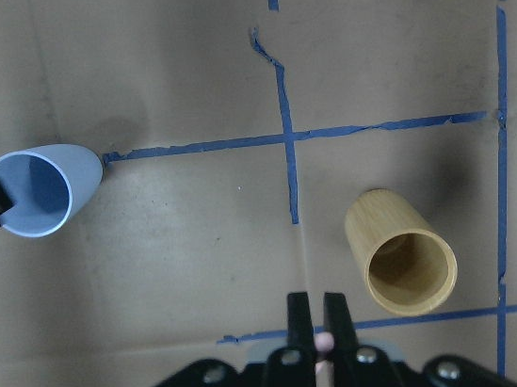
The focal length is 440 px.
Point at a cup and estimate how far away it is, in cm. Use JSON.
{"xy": [408, 266], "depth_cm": 45.7}
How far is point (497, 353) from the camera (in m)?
0.540
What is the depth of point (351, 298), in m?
0.522
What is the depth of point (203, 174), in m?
0.488
